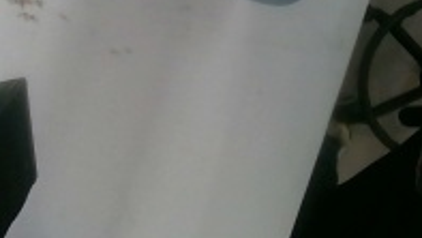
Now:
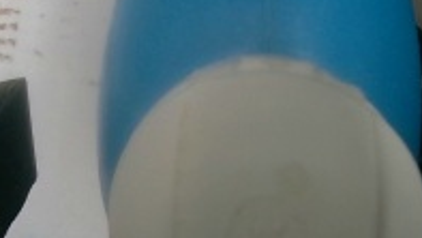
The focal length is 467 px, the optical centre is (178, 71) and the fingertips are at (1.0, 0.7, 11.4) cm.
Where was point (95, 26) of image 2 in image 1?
out of view
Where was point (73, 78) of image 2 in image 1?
[97, 45]
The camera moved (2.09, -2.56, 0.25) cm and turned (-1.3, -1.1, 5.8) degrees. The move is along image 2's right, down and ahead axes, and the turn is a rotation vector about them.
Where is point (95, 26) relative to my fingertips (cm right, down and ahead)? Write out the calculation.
Same point in image 1: out of view, so can't triangulate
Depth ≈ 33.4 cm
Right of the camera = (x - centre x) * depth / focal length = (95 - 178) * 33.4 / 467 = -5.9 cm
Down from the camera = (y - centre y) * depth / focal length = (26 - 71) * 33.4 / 467 = -3.2 cm
Offset = (right, down, depth) - fingertips = (-5.9, -3.2, 33.4) - (1.0, 0.7, 11.4) = (-6.9, -3.9, 22.0) cm
If I closed now, would that point be between the fingertips? no
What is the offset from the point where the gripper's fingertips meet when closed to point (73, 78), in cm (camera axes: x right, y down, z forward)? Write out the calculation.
Same point in image 1: (97, 45)
Lens distortion: small
Without the rotation = (97, 45) rotated by (1.3, 1.1, -5.8) degrees = (103, 42)
Disparity in y = 42 - 78 = -36 px
Pixels from centre = 42 - 71 = -29 px
Depth = (focal length * move down - pixels from centre * move ahead) / disparity = (467 * (-2.56) - (-29) * 0.25) / (-36) = (-1195.52 - (-7.25)) / (-36) = -1188.27 / (-36) = 33.0 cm
Right of the camera = (x - centre x) * depth / focal length = (73 - 178) * 33.0 / 467 = -7.4 cm
Down from the camera = (y - centre y) * depth / focal length = (78 - 71) * 33.0 / 467 = 0.5 cm
Offset = (right, down, depth) - fingertips = (-7.4, 0.5, 33.0) - (1.0, 0.7, 11.4) = (-8.4, -0.2, 21.6) cm
If I closed now, would that point be between the fingertips? no
